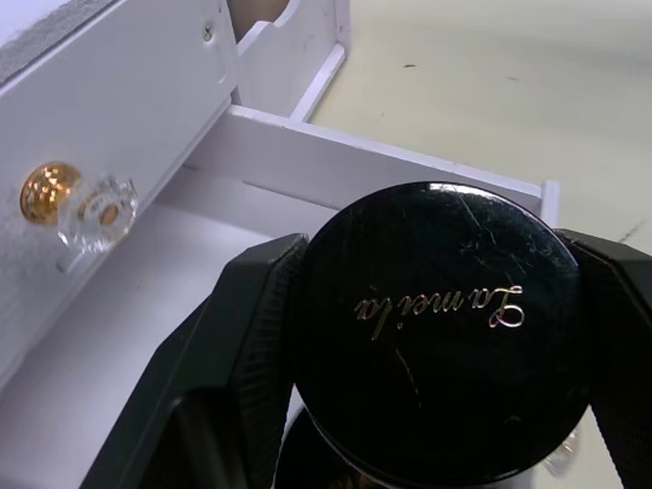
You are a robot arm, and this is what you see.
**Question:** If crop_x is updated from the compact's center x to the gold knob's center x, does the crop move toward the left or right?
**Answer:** Left.

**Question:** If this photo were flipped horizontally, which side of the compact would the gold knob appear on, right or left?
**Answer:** Right.

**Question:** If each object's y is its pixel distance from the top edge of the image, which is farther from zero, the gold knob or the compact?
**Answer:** The compact.

